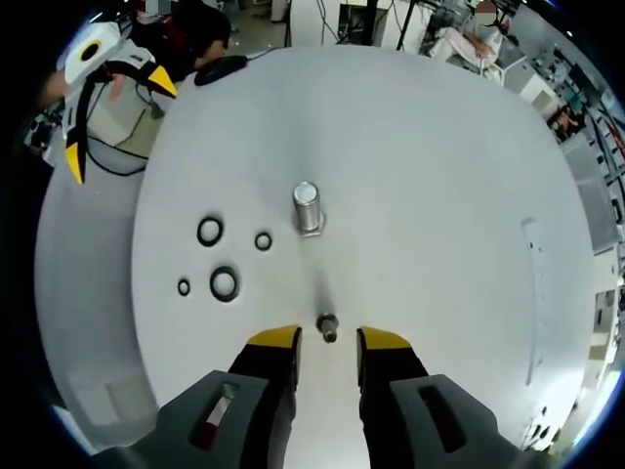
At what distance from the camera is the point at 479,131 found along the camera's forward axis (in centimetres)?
25.3

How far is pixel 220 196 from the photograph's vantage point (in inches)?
8.27

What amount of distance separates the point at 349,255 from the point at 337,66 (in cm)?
33.4

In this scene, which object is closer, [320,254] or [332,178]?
[320,254]

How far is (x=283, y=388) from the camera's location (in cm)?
6.1

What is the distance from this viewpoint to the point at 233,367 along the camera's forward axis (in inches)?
2.59

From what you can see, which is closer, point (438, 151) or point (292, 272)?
point (292, 272)

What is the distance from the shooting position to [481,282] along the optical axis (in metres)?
0.190

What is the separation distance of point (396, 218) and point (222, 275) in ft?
0.619

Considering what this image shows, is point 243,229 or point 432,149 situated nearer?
point 243,229

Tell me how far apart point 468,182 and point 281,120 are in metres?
0.264

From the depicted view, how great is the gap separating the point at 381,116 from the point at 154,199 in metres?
0.331

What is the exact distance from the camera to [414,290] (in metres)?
0.188

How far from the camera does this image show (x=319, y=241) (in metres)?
0.199

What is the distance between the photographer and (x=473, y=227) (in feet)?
0.677

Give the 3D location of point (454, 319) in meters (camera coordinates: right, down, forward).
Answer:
(0.147, 0.090, 0.180)

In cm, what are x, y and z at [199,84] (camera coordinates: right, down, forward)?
(-23.0, -29.1, 26.0)
